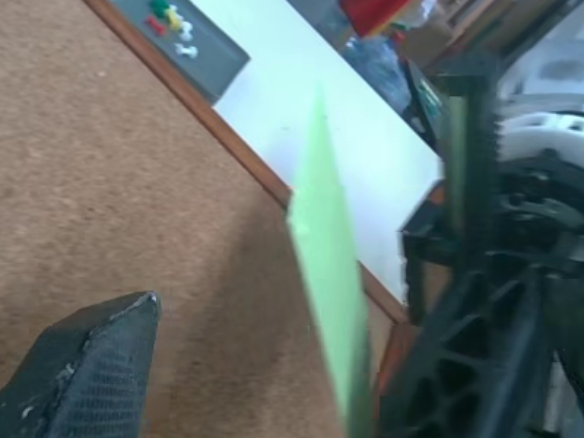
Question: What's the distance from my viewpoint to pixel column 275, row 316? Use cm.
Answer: Roughly 25.0 cm

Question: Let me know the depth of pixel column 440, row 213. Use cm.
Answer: Roughly 14.1 cm

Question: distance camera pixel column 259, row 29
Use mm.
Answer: Roughly 510 mm

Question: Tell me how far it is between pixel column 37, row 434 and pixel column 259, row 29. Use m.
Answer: Roughly 0.488 m

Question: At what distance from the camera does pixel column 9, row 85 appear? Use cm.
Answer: Roughly 22.9 cm

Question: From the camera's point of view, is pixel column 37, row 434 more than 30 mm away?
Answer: Yep

